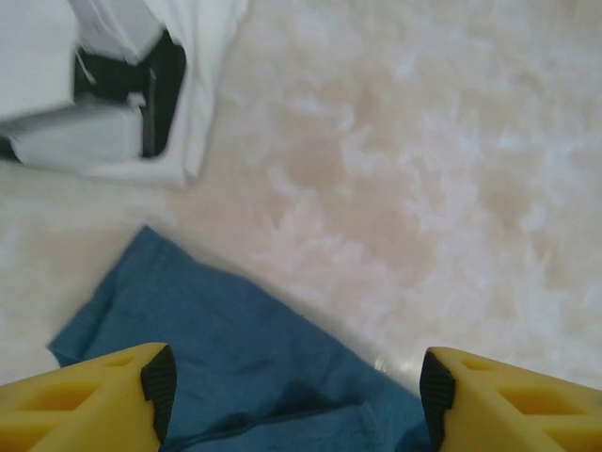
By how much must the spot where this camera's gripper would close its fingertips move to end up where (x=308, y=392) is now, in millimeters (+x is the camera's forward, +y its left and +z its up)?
(98, -6, -50)

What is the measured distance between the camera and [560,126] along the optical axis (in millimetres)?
269

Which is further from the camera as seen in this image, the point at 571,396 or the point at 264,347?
the point at 264,347

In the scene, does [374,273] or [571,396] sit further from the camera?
[374,273]

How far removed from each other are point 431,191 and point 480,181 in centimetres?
3.8

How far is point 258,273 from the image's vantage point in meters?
0.217

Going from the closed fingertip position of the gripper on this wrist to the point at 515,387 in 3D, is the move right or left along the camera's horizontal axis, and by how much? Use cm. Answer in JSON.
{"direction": "right", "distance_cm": 4.2}

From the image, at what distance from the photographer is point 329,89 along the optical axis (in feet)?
0.814

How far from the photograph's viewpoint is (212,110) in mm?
222

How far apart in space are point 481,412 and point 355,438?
0.129 meters

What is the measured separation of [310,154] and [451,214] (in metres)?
0.100

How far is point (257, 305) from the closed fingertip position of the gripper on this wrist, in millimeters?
111

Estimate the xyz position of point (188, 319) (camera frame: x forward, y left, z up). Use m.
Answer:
(0.194, 0.056, -0.047)

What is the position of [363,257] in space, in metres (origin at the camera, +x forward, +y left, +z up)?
(0.228, -0.042, -0.017)

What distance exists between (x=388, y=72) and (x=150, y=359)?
24.5 centimetres

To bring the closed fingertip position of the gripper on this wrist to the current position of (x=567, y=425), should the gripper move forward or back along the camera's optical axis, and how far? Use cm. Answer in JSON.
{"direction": "back", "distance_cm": 3.5}

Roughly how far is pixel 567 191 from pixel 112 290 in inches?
11.84

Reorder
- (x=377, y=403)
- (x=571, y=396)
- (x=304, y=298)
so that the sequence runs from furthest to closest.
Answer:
(x=304, y=298) → (x=377, y=403) → (x=571, y=396)

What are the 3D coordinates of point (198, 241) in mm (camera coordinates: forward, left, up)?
(216, 56, -7)

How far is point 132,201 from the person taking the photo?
0.706 feet

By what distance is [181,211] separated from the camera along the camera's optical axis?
0.218m

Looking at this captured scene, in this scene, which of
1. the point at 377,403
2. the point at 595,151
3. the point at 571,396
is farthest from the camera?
the point at 595,151

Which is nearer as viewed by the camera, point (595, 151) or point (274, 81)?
point (274, 81)

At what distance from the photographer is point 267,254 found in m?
0.220

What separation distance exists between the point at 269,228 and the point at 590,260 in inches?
8.64

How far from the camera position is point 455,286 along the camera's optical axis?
23.2cm

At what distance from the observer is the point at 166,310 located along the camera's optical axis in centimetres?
19.1
